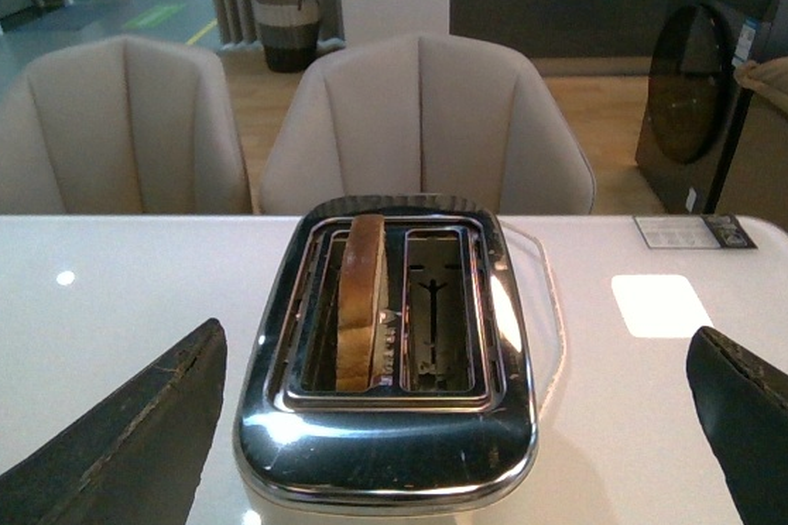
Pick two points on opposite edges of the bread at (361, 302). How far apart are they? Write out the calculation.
Actual size: about 2.1 cm
Edge pixels: (338, 300), (377, 304)
Size in the image = sqrt((377 - 338)^2 + (304 - 300)^2) = 39 px
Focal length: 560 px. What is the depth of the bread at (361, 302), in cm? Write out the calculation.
Distance from the camera = focal length * actual size / size in the image = 560 * 2.1 / 39 = 30.2 cm
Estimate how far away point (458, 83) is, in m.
0.896
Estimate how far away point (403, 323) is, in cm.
32.5
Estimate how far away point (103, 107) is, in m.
0.949
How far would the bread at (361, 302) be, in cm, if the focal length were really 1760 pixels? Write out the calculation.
Distance from the camera = focal length * actual size / size in the image = 1760 * 2.1 / 39 = 94.8 cm
